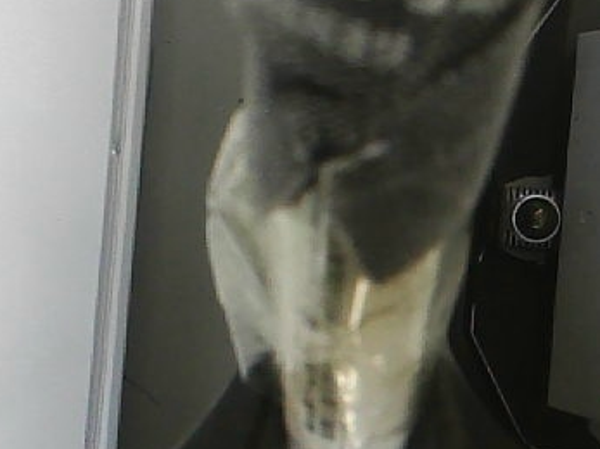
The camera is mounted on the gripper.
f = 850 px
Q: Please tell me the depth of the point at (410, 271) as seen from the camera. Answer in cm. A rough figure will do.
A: 7 cm from the camera.
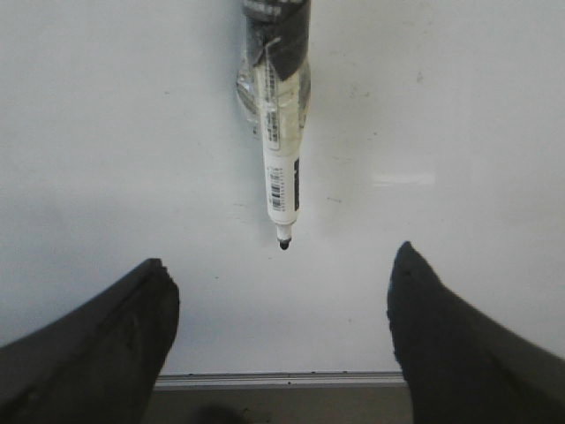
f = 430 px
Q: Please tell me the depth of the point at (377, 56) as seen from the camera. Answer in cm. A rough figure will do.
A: 17 cm from the camera.
